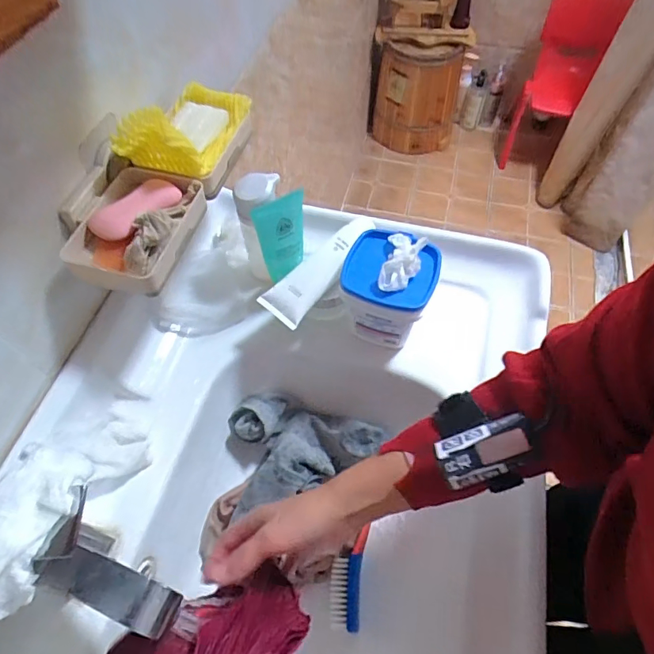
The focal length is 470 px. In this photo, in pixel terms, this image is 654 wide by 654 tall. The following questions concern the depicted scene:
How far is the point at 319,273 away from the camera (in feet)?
1.62

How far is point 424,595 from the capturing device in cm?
47.4

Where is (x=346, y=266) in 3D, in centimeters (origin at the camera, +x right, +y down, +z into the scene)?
(1.9, -6.0, 45.9)

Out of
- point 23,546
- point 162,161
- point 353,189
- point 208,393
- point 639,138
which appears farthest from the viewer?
point 353,189

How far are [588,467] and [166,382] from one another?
0.40m

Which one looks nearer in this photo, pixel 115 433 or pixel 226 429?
pixel 115 433

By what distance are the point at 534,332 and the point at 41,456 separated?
0.47 m

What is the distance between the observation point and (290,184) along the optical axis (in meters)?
1.00

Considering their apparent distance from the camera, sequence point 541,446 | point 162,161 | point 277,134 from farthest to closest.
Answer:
1. point 277,134
2. point 162,161
3. point 541,446

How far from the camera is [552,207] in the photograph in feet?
4.87

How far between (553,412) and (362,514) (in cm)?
16.4

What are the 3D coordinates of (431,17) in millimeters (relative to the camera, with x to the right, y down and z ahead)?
(228, -671, 1012)

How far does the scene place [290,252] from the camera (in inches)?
19.57

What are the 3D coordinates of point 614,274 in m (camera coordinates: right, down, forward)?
(0.865, -0.159, 1.406)

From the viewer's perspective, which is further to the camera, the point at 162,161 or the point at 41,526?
the point at 162,161

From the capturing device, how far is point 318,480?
530mm

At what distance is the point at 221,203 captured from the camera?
1.935 feet

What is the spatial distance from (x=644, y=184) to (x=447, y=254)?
3.614ft

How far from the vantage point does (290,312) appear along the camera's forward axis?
483mm

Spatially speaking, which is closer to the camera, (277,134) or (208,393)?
(208,393)

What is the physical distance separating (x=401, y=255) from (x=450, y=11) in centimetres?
84.1

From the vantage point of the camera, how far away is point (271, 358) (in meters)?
0.55

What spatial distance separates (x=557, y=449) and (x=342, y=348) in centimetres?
25.3
